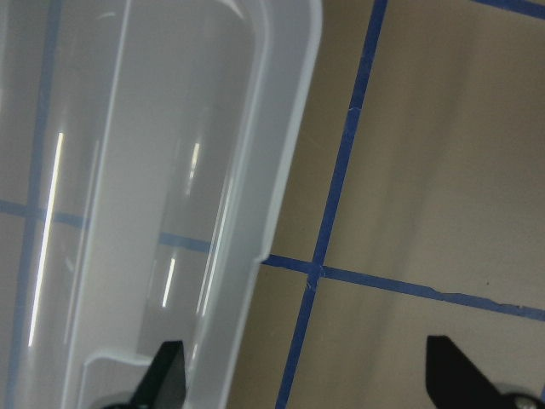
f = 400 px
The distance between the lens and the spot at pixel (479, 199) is 33.0 centimetres.
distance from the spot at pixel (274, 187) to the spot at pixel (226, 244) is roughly 6.2 centimetres
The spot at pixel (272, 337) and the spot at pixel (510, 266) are 21.5 centimetres apart.
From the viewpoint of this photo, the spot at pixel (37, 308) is 33.7 centimetres away.
